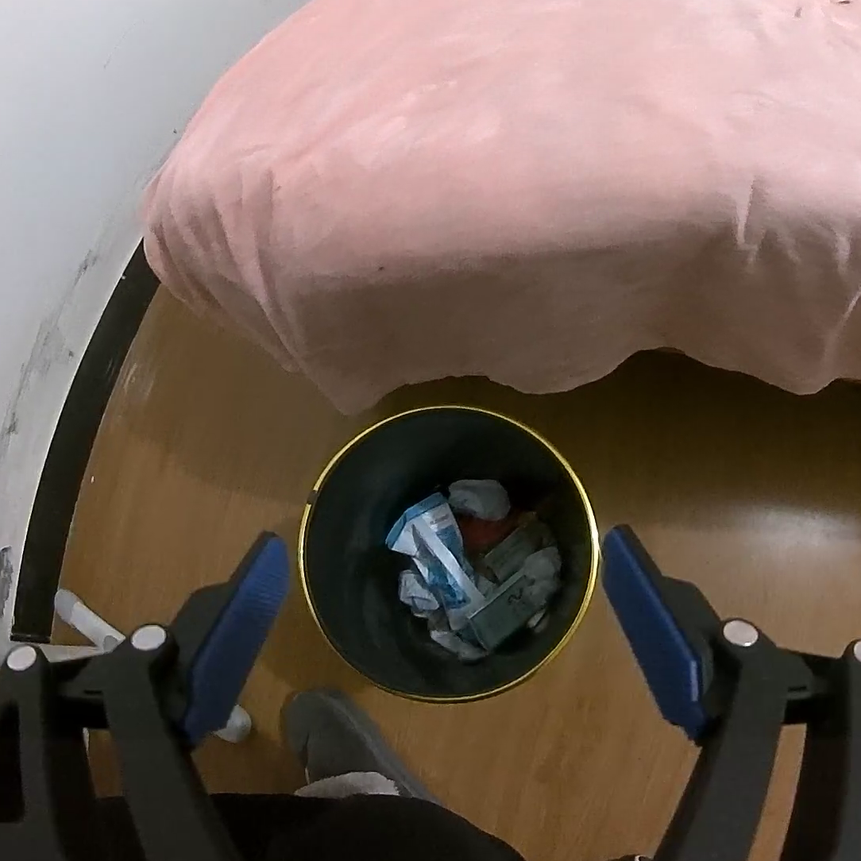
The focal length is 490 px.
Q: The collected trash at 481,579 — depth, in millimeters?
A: The collected trash at 481,579 sits about 511 millimeters away.
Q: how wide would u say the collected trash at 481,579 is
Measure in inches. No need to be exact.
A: Around 7 inches across.
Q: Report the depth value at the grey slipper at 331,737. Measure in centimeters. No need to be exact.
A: The camera is 50 centimeters from the grey slipper at 331,737.
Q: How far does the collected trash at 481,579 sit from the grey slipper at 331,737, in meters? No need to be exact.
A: Looks like 0.29 meters.
